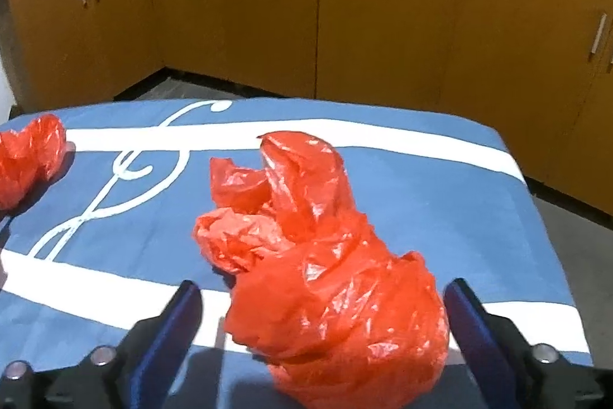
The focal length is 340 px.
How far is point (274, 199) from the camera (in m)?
0.119
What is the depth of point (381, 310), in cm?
9.1
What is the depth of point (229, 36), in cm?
106.9
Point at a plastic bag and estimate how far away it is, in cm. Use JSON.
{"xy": [346, 320], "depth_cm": 8.9}
